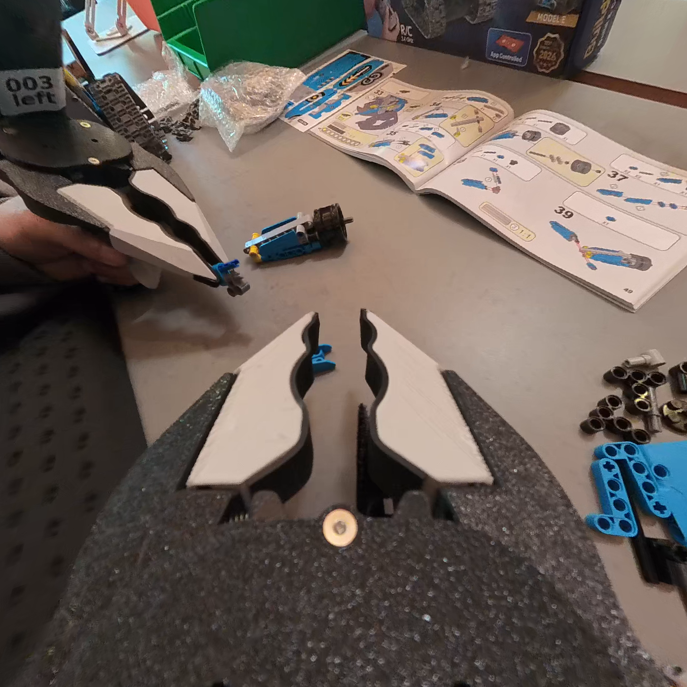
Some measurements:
* **distance camera to the green bin seen at 267,29:** 39.6 cm.
* **the sticker sheet seen at 334,85 camera distance:** 39.5 cm.
* **the open instruction booklet seen at 520,178 distance from lens:** 22.9 cm.
